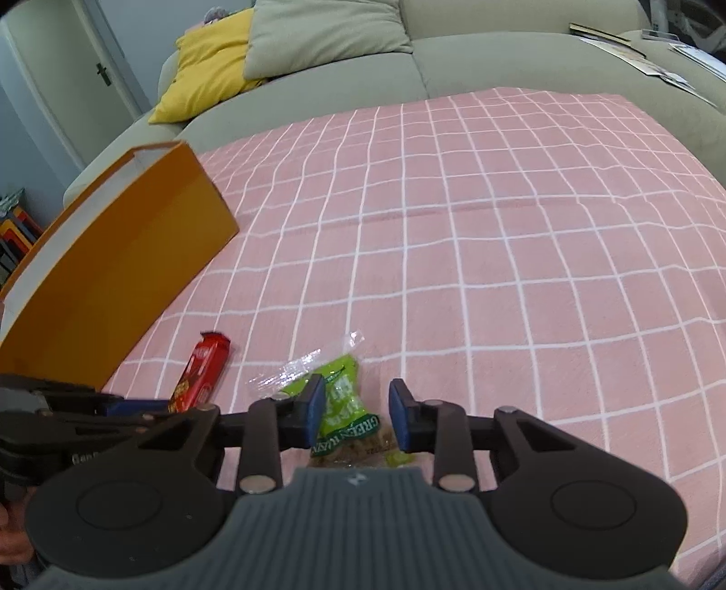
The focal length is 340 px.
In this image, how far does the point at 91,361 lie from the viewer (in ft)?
0.780

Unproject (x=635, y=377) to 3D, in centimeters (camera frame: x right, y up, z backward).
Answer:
(16.0, -4.1, -14.6)

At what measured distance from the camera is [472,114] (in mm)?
371

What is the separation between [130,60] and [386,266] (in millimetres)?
1758

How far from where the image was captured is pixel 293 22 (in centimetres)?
66.5

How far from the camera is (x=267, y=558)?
1.49 inches

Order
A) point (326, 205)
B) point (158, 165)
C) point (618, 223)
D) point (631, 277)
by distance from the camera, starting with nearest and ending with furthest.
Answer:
point (631, 277)
point (618, 223)
point (158, 165)
point (326, 205)

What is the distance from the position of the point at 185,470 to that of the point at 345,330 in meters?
0.168

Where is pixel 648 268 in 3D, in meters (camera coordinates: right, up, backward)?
(0.209, 0.028, -0.178)

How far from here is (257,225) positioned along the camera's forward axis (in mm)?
326

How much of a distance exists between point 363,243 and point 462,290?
9.2 cm

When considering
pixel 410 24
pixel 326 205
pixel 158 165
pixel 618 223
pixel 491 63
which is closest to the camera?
pixel 618 223

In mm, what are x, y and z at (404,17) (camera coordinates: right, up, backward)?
(141, 884, -754)

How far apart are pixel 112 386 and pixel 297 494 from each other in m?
0.299

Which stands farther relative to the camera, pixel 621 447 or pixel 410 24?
pixel 410 24

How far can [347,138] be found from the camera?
1.311 feet

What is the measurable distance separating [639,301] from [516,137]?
0.769 feet

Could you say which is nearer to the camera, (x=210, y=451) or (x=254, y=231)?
(x=210, y=451)

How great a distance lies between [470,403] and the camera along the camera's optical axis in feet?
0.560

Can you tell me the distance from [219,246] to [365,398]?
8.76 inches

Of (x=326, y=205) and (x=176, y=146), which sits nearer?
(x=176, y=146)

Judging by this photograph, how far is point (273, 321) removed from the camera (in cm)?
24.5

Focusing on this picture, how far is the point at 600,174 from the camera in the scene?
24.5cm
